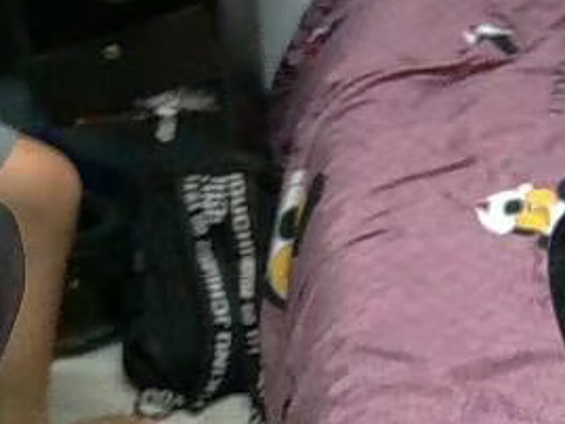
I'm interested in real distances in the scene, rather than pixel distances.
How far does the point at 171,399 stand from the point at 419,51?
1.948ft

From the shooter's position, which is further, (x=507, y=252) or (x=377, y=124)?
(x=377, y=124)

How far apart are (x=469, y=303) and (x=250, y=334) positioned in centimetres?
54.4

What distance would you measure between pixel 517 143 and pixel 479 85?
0.513 ft

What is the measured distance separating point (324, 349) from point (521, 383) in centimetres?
16.5

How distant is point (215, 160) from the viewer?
1.188 m

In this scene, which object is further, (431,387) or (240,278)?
(240,278)

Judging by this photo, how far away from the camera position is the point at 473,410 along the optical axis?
60.8 cm

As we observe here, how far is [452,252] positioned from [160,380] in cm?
57.8

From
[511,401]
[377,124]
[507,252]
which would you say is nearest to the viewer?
[511,401]

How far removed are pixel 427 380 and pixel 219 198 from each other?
1.947 ft

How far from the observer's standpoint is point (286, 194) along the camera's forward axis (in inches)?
43.21

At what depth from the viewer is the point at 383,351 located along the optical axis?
0.687 metres

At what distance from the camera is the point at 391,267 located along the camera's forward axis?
2.590 feet

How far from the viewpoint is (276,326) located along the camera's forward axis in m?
1.063

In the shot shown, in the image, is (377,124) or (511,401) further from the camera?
(377,124)

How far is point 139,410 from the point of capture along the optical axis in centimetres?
121.3

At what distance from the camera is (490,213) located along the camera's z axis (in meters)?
0.849

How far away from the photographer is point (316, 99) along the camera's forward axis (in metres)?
1.150

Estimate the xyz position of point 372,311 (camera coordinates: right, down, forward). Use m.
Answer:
(0.076, 0.084, 0.736)

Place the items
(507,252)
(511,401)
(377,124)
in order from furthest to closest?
(377,124), (507,252), (511,401)

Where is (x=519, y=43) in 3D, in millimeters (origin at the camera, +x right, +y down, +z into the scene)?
(319, -228, 1169)

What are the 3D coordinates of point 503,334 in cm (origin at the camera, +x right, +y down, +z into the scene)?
(17.2, 9.6, 68.5)
